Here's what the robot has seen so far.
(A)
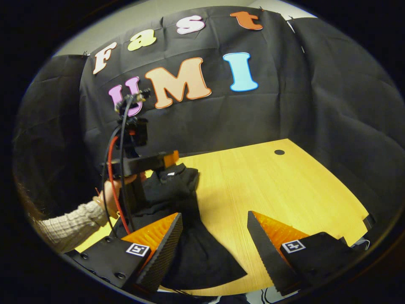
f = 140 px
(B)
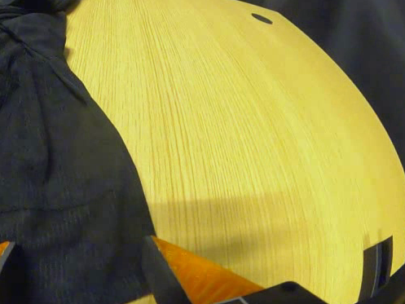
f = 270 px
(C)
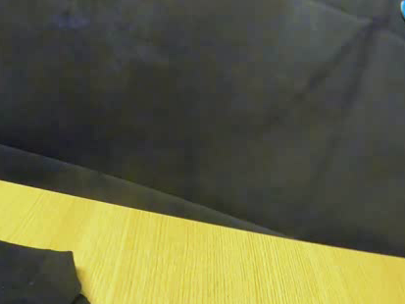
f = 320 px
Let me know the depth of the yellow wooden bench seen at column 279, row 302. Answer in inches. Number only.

9.7

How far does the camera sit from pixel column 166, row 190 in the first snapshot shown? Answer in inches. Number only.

17.7

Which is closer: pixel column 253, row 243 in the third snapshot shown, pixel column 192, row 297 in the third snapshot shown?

pixel column 192, row 297 in the third snapshot shown

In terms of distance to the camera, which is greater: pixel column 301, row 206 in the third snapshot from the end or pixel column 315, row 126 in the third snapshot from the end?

pixel column 315, row 126 in the third snapshot from the end

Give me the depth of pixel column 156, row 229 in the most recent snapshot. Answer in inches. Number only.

11.7

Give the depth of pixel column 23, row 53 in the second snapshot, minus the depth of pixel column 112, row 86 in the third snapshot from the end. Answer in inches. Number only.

-19.6

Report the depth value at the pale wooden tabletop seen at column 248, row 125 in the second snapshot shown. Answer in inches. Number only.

10.1

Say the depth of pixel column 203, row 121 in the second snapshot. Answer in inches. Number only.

9.3

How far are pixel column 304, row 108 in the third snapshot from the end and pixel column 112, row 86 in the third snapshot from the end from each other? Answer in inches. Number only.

50.3

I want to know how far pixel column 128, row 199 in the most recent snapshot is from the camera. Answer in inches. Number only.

15.6

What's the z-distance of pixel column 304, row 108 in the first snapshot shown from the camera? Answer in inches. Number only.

26.7

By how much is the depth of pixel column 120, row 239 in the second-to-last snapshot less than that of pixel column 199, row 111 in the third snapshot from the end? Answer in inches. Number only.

23.7

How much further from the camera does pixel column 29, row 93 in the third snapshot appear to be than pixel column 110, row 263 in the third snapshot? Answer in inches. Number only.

4.5

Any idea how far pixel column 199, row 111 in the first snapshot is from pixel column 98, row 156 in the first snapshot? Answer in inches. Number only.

34.7

